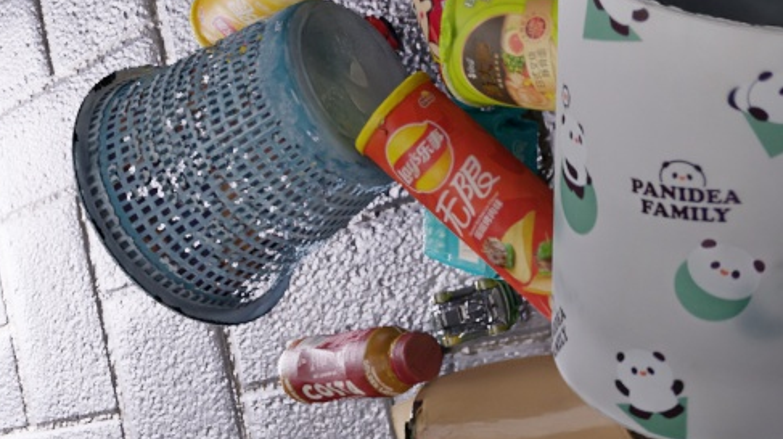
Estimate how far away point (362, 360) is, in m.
1.19
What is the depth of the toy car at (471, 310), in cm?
112.5
